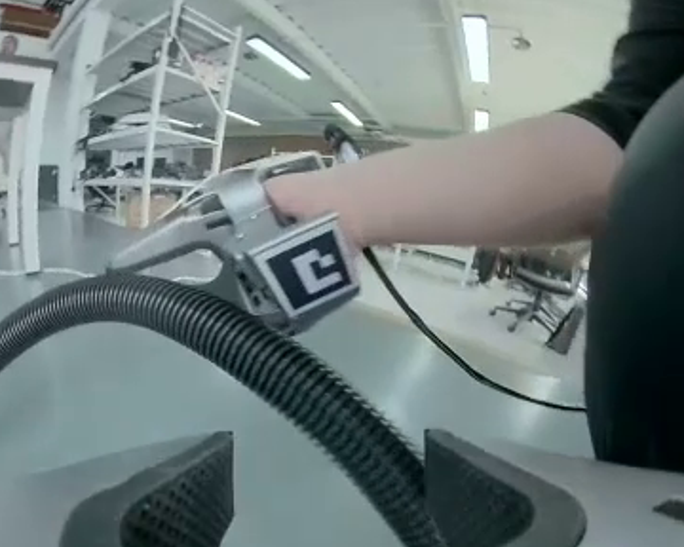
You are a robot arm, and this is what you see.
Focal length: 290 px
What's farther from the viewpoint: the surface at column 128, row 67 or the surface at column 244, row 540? surface at column 128, row 67
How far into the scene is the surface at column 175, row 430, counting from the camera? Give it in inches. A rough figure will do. 14
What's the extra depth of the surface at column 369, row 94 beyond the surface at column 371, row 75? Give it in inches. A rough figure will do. 32
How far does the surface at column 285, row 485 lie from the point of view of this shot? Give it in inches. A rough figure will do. 13
